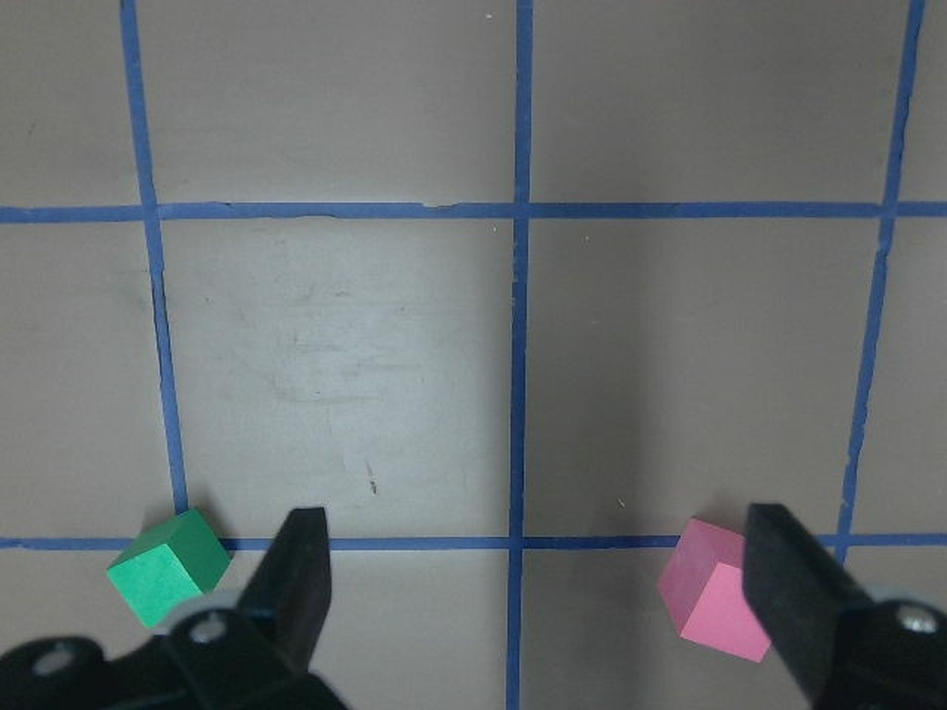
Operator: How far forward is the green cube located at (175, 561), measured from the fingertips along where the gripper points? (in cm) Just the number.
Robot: 26.0
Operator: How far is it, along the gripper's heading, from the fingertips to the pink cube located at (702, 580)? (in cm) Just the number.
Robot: 26.8
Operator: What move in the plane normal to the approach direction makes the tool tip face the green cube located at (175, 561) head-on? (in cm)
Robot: left: 21.9, then down: 15.5
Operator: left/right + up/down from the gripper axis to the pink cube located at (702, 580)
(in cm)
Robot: right: 12.4, then down: 16.8
